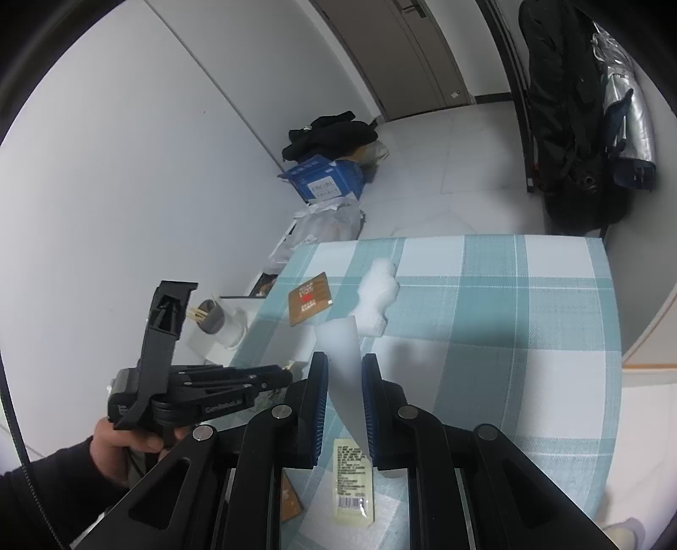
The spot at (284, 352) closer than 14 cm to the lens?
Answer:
no
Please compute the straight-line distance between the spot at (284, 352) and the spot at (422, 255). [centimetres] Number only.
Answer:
20.0
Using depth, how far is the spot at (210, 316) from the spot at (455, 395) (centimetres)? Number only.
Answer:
81.7
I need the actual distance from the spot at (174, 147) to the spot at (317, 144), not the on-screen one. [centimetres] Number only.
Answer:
63.7
